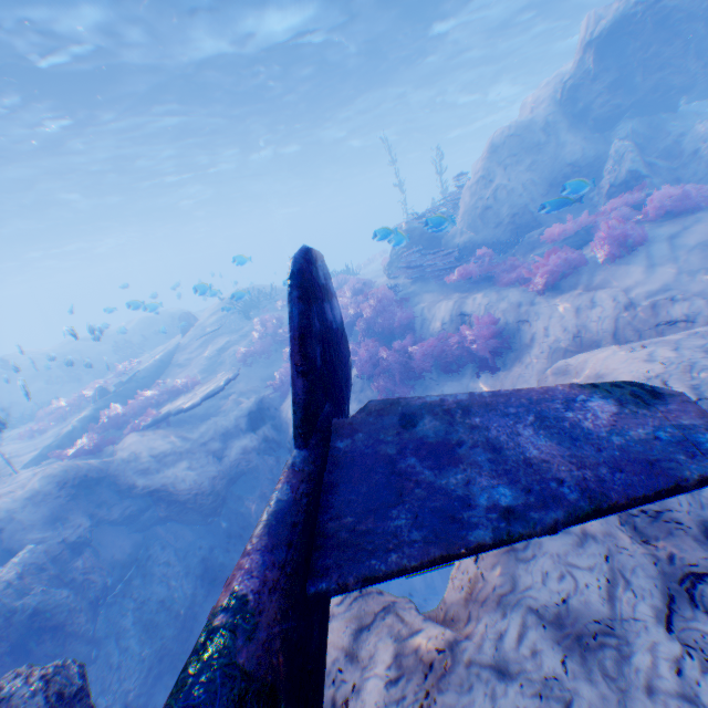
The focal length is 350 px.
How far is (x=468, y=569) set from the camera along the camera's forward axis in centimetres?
307

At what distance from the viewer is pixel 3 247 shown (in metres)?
33.4

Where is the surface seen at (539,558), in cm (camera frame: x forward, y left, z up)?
(281, -147, -162)

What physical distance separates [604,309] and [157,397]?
1429cm

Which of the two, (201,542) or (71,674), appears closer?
(71,674)

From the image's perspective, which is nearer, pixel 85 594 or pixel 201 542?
pixel 85 594

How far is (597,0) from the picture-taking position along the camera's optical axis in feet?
66.4

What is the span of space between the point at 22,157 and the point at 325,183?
114 ft

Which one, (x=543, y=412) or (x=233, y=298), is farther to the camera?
(x=233, y=298)

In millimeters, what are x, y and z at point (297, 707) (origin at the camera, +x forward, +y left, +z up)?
(1484, 239, -1482)

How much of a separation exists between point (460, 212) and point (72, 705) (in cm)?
1491

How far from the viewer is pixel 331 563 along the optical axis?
1.93 m

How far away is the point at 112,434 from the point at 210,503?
5.42 meters

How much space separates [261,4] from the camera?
13070mm

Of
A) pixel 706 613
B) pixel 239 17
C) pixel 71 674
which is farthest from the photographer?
pixel 239 17

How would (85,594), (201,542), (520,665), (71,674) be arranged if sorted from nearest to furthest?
1. (520,665)
2. (71,674)
3. (85,594)
4. (201,542)

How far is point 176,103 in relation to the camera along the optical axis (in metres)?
17.9

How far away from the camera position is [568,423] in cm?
238

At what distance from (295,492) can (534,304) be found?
862 centimetres

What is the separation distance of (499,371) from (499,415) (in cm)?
661

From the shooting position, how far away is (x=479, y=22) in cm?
1881

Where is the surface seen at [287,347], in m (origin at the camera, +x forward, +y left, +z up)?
(14.05, 2.66, 0.24)

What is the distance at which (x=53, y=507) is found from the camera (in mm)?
8164
